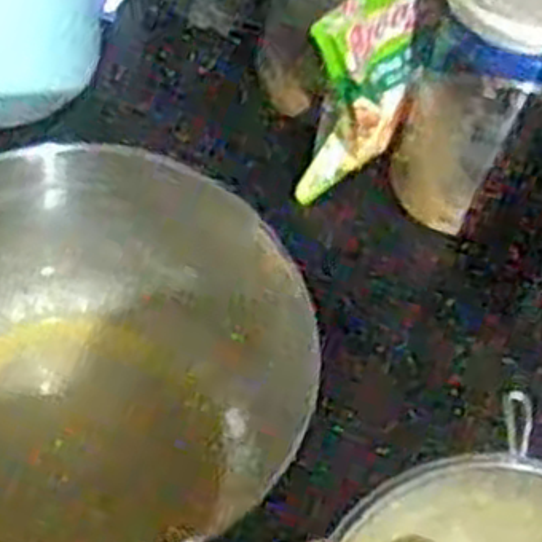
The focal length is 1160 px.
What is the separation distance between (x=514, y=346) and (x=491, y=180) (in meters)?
0.102

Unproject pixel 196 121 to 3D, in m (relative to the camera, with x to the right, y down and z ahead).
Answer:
(-0.050, -0.102, 0.788)

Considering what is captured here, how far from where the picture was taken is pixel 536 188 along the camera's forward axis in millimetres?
683

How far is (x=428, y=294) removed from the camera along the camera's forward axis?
737 millimetres

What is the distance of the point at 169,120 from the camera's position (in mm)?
791

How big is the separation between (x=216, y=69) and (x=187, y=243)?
0.700 feet

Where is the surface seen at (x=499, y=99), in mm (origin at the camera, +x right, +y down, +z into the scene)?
(129, -97, 667)

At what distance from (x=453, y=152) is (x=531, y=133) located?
0.175 ft

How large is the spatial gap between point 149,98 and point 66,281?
7.15 inches

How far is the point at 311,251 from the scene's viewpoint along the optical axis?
2.520 ft

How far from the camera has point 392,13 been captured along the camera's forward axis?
2.270 ft

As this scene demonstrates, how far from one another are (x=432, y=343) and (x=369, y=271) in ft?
0.198

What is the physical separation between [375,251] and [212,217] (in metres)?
0.181

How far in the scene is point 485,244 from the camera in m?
0.715

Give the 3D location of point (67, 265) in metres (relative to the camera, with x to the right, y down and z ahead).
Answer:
(-0.120, -0.003, 0.682)

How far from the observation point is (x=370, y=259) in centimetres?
75.4

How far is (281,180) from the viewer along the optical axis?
77.5 centimetres

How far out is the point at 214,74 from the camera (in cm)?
78.7
